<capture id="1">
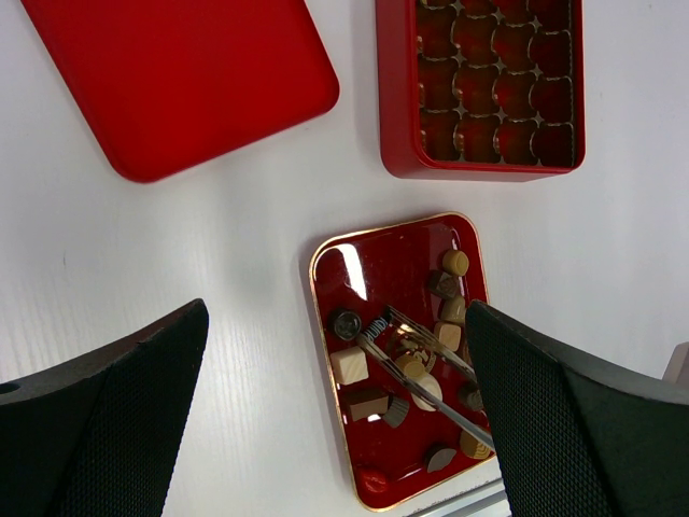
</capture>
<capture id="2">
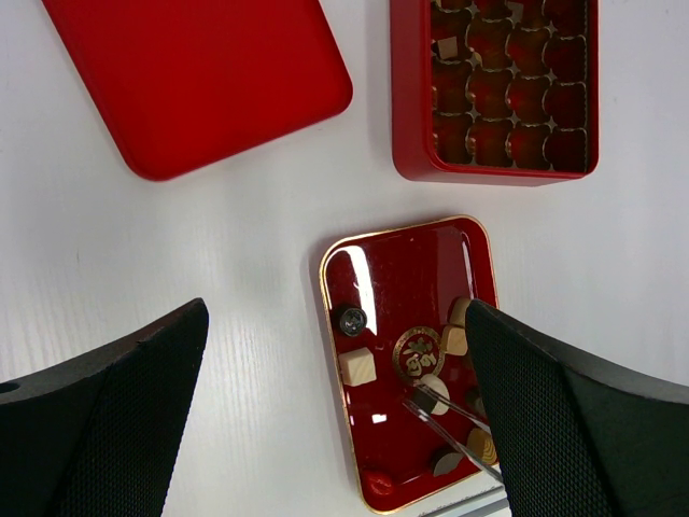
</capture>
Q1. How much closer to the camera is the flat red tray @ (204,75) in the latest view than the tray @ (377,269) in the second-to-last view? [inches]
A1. 2.3 in.

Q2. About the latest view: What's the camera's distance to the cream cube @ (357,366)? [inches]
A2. Approx. 13.7 in.

